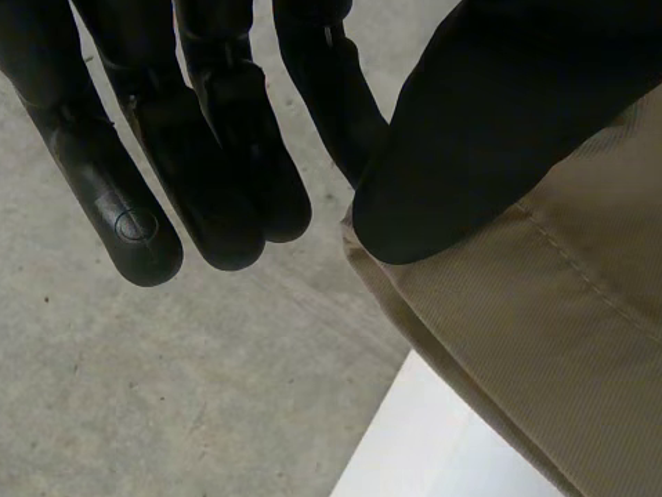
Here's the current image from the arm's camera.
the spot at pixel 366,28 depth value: 612 millimeters
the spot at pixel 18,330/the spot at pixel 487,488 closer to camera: the spot at pixel 487,488
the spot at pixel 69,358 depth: 463 millimeters
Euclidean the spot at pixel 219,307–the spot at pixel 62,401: 160 millimeters
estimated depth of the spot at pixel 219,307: 508 millimeters
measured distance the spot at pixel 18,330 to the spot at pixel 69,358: 51 millimeters
